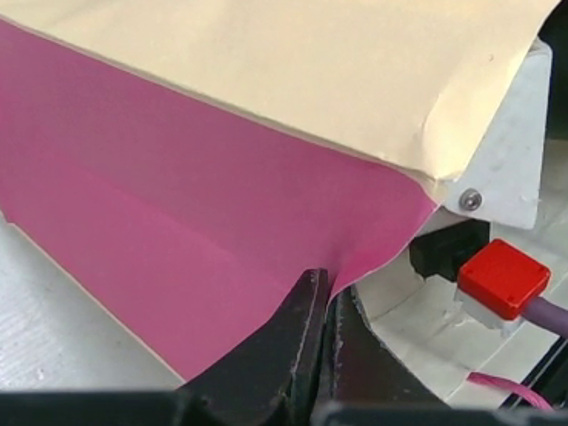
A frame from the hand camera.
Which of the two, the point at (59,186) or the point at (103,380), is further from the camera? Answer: the point at (103,380)
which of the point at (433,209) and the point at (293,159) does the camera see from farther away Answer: the point at (293,159)
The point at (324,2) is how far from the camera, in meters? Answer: 0.139m
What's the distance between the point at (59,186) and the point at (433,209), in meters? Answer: 0.159m
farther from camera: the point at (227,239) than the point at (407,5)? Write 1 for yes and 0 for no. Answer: 1
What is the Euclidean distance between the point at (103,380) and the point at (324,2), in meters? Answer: 0.241m
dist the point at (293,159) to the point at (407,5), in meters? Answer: 0.042m
